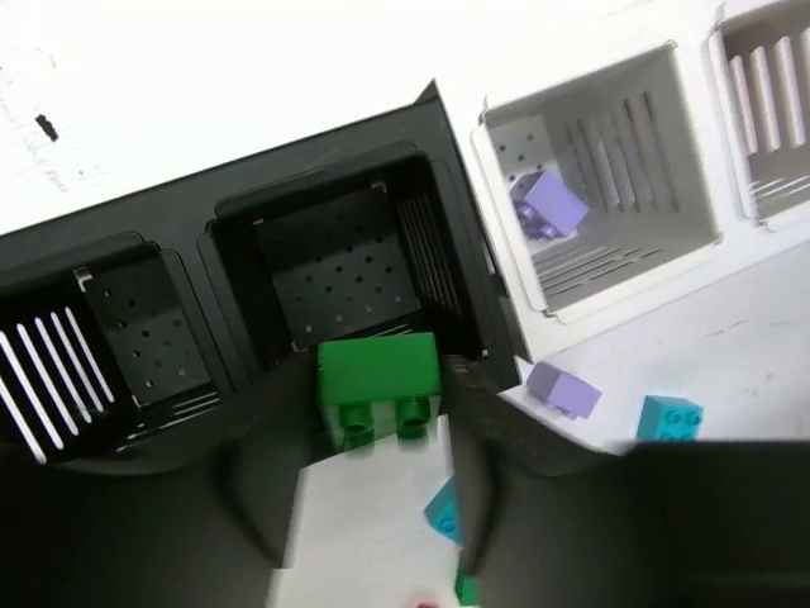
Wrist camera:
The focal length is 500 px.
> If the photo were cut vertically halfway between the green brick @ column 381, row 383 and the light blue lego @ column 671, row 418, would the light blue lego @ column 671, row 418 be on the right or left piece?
Right.
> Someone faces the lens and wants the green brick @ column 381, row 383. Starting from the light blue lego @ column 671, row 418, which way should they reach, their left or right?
Right.
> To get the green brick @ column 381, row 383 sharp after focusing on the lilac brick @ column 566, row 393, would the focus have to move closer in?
Yes.
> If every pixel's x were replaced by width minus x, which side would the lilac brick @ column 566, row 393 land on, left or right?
Left.
